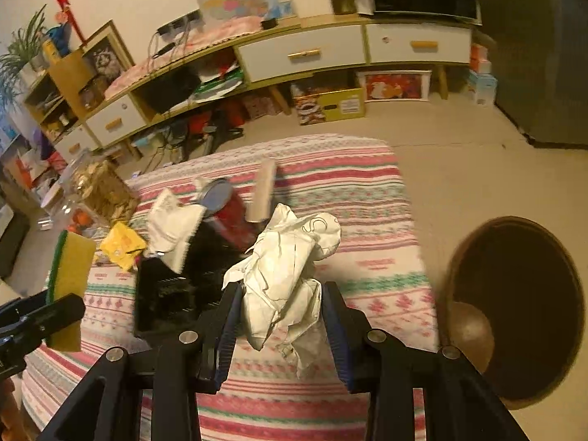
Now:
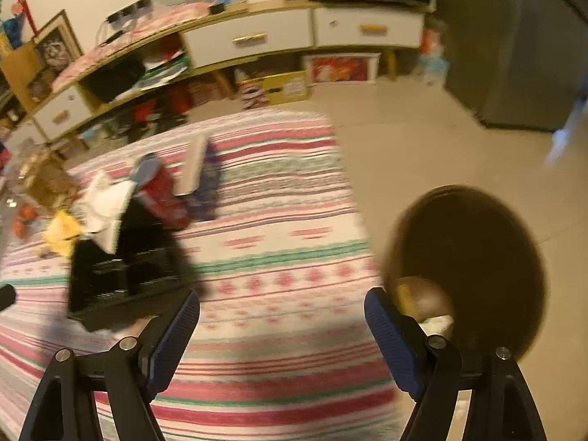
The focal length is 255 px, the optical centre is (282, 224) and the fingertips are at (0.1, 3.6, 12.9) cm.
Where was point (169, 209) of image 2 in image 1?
[239, 234]
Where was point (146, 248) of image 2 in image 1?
[213, 269]
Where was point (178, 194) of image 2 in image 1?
[249, 220]
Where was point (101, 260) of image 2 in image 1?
[167, 277]
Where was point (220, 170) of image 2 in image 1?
[288, 195]
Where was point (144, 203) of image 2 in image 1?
[215, 228]
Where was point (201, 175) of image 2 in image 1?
[271, 201]
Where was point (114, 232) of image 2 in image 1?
[183, 253]
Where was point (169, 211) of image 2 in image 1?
[238, 236]
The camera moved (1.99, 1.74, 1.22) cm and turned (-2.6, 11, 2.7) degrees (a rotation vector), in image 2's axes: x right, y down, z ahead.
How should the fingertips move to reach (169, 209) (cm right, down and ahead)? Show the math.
Same point in image 1: (239, 234)
Lens distortion: too large to triangulate
Depth by eye: about 24.2 cm
Right of the camera: about -11.5 cm
Down from the camera: about -1.6 cm
From the fingertips = (right, down, depth) - fingertips = (-11.5, -1.6, 24.2) - (0.1, 3.6, 12.9) = (-11.6, -5.2, 11.3) cm
Would closing now pinch that exact spot? no
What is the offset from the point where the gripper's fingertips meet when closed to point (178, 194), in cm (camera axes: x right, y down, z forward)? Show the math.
Same point in image 1: (249, 220)
Lens distortion: too large to triangulate
Depth by eye: about 23.3 cm
Right of the camera: about -10.2 cm
Down from the camera: about -3.0 cm
From the fingertips = (right, down, depth) - fingertips = (-10.2, -3.0, 23.3) - (0.1, 3.6, 12.9) = (-10.3, -6.6, 10.4) cm
Would closing now pinch that exact spot? no
